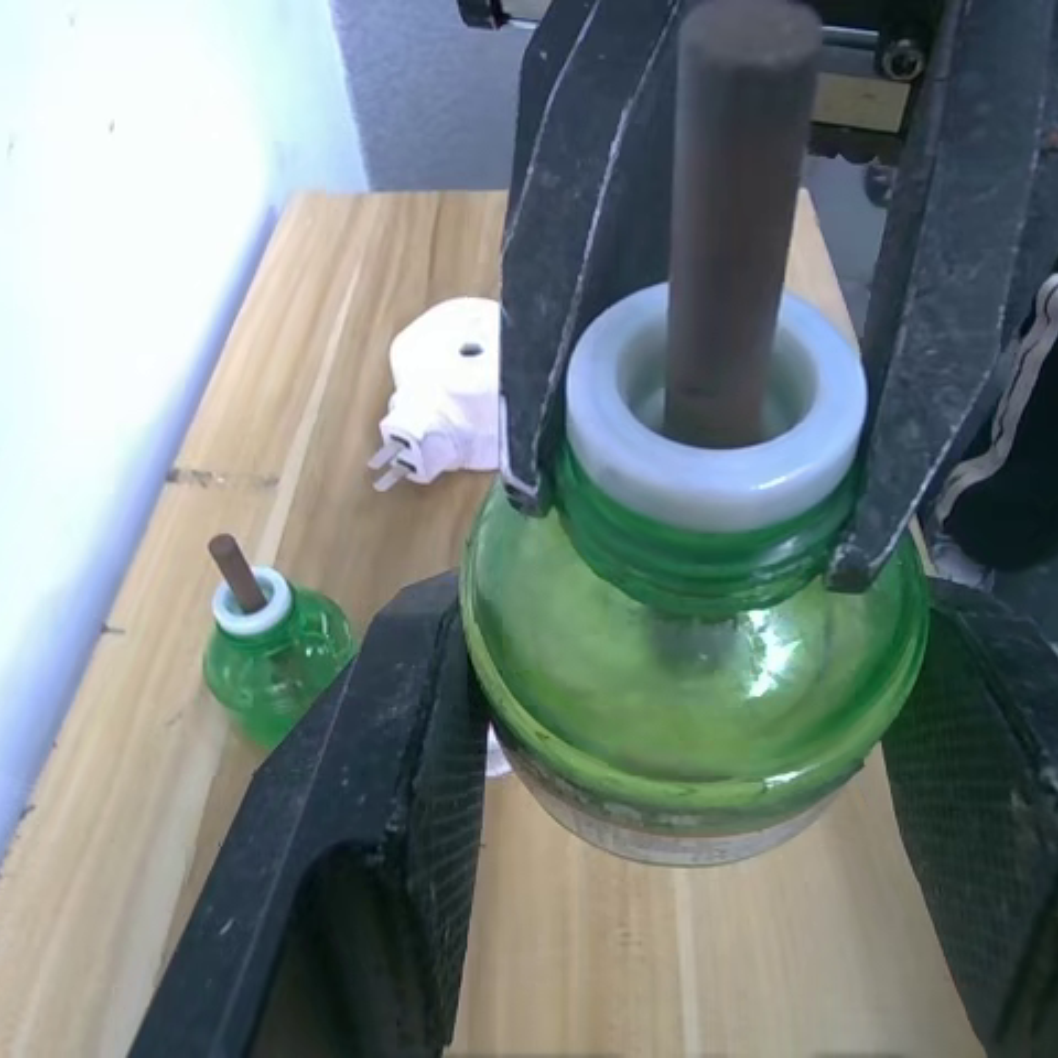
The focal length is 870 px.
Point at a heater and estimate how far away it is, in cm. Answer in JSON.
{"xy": [444, 413], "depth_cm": 31.6}
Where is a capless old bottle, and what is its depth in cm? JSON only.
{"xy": [274, 653], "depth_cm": 24.5}
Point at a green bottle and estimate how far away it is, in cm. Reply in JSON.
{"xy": [695, 682], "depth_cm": 6.8}
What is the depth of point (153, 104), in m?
0.356
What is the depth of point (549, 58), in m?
0.081
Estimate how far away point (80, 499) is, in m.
0.297
